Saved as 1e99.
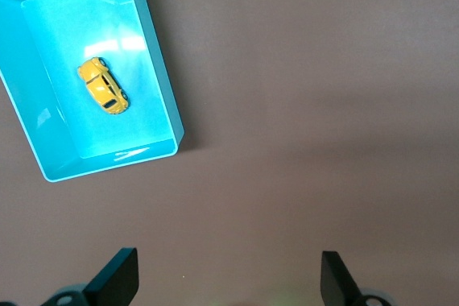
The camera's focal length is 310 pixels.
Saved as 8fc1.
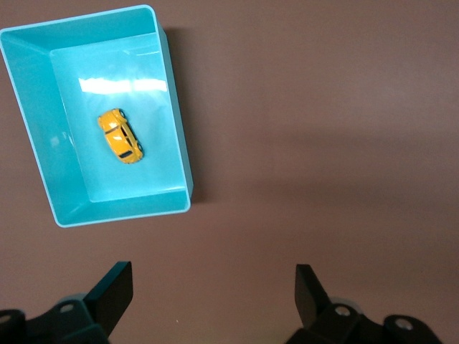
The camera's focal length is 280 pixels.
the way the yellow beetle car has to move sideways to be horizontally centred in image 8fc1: right.
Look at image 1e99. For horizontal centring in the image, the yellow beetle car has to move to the right.
